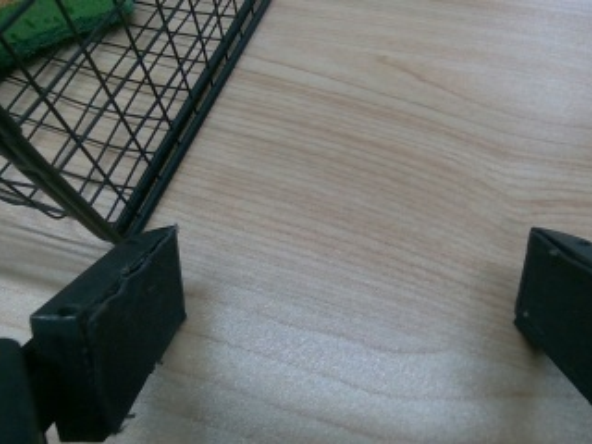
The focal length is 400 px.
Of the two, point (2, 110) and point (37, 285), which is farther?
point (37, 285)

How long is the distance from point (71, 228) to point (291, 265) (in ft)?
0.205

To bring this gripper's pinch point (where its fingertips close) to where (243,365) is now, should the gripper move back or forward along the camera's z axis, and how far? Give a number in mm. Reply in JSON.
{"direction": "back", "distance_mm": 17}

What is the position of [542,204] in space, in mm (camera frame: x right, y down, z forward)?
(71, -5, 111)

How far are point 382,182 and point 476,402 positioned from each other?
0.202 ft

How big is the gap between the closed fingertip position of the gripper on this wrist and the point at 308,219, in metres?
0.013

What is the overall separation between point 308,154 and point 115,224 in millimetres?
57

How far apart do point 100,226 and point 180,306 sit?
27mm

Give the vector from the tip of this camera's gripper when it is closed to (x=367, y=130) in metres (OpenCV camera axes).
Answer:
(0.008, -0.035, 0.014)

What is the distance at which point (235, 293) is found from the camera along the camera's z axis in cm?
10.3

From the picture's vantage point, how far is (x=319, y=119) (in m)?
0.129

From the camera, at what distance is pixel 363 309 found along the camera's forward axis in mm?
99

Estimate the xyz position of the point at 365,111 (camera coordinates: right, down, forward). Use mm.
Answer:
(23, -36, 130)

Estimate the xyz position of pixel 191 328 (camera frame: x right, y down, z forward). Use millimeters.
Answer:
(-25, 26, 99)

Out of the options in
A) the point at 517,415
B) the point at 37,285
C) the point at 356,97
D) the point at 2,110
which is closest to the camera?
the point at 2,110

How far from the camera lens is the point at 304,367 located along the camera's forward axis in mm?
94

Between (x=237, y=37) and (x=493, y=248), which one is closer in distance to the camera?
(x=493, y=248)

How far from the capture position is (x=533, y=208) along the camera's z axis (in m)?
0.110

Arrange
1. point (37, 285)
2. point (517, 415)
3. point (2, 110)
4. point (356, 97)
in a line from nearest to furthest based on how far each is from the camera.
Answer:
point (2, 110), point (517, 415), point (37, 285), point (356, 97)

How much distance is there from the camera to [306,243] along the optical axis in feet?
0.356

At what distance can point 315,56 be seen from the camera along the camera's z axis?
14.3 centimetres

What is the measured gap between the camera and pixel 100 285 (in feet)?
0.210

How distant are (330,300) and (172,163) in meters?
0.062

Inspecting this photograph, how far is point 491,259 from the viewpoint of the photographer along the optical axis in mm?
104

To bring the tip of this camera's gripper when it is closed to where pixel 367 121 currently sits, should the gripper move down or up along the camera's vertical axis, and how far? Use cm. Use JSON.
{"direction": "up", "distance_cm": 3.9}

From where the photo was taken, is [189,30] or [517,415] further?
[189,30]

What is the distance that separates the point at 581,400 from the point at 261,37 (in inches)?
5.77
